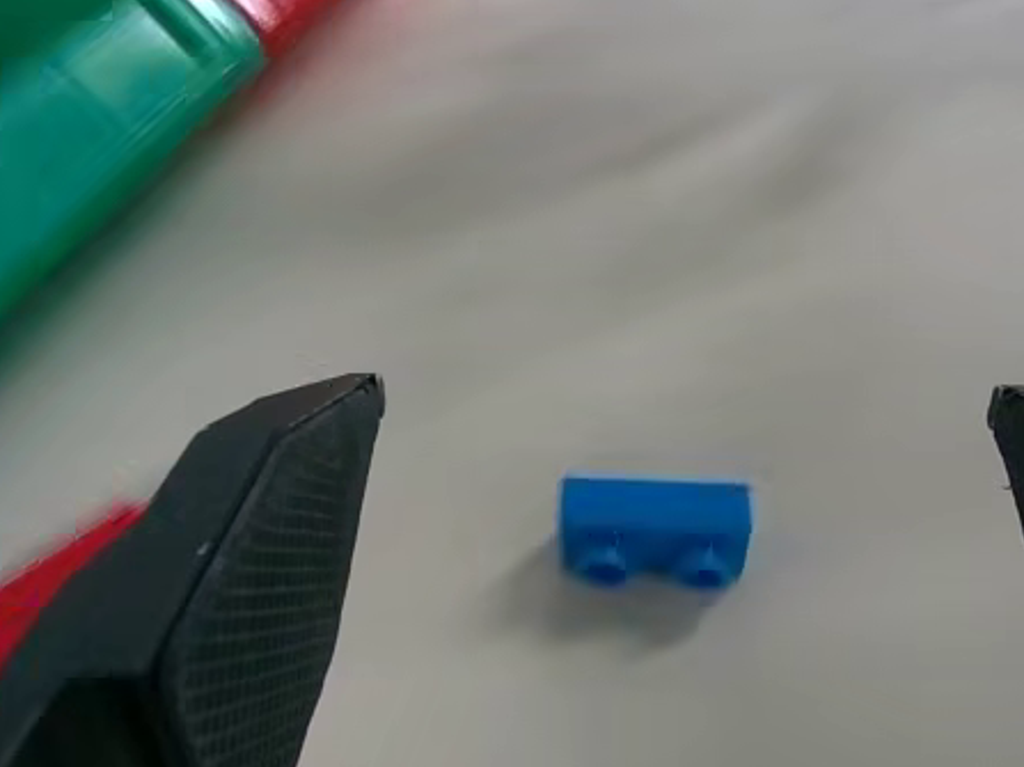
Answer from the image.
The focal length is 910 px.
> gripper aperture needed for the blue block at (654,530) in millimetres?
Around 17 mm across.
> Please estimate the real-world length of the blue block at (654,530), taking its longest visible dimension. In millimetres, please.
I make the blue block at (654,530) about 34 mm.
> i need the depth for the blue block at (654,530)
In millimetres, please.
158 mm or so.
